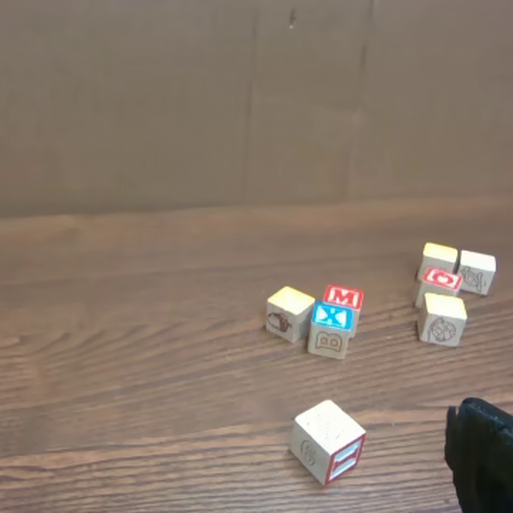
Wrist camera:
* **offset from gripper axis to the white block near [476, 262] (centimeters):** right 26.0 / down 12.8
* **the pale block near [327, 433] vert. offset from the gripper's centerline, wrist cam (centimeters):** down 13.8
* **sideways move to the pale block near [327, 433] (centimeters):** right 7.0
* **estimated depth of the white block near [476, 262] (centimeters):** 44.5
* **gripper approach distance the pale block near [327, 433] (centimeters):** 12.5
